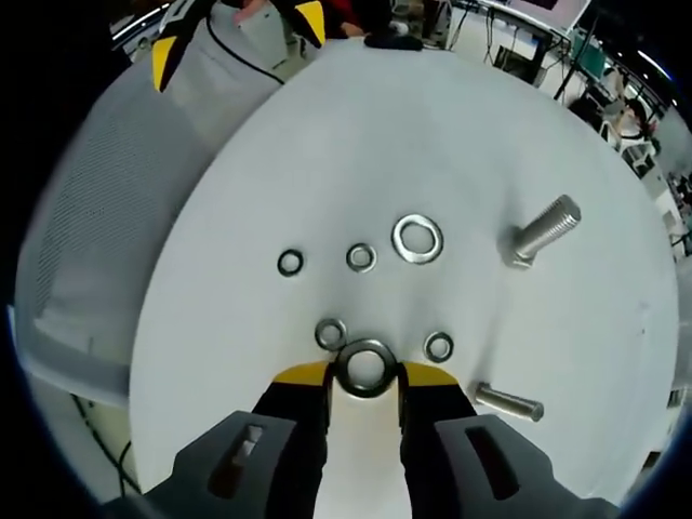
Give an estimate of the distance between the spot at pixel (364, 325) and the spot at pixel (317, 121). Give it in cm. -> 19.0
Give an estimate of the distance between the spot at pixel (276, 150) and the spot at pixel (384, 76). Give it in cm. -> 19.0
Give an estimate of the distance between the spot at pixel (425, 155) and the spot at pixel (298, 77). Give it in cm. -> 22.4
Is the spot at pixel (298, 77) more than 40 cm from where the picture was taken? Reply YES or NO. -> NO
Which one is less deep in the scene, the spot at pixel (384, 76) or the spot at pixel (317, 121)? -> spot at pixel (317, 121)
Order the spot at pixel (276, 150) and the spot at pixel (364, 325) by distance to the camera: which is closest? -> spot at pixel (364, 325)
